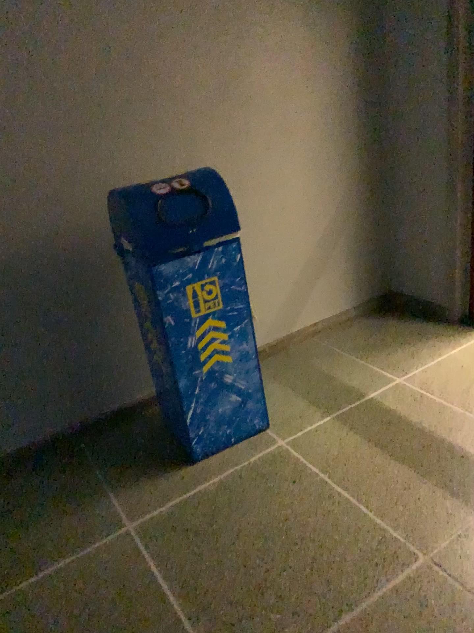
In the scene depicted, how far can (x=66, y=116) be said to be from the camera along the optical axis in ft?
6.65

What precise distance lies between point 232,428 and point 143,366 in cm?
61

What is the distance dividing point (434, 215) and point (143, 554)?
2117 millimetres

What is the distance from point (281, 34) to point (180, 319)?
56.5 inches

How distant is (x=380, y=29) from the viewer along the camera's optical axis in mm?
2617

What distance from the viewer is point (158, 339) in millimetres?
1923

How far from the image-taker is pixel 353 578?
5.06 ft

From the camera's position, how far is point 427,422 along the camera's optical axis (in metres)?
2.14

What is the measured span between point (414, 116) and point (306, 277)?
3.18 ft

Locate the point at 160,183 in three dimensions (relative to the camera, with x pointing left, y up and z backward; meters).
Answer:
(0.26, 0.43, -1.81)

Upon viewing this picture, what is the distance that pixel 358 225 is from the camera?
2.97m

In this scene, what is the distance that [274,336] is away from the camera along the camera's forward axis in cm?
286

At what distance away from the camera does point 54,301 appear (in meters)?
2.20

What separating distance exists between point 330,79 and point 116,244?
1.47m

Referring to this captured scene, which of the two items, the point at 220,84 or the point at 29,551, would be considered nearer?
the point at 29,551

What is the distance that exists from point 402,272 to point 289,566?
1970mm

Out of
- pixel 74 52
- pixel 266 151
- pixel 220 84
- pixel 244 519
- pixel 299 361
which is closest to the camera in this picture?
pixel 244 519

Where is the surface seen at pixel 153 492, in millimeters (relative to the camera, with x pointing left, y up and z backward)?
(317, -698, -2016)

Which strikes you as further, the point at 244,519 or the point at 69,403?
the point at 69,403

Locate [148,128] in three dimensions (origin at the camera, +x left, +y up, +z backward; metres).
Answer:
(0.37, 0.76, -2.20)

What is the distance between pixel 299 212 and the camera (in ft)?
8.92

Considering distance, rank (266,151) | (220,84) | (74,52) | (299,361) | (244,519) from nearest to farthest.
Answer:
(244,519) → (74,52) → (220,84) → (266,151) → (299,361)

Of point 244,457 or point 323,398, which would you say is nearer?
point 244,457
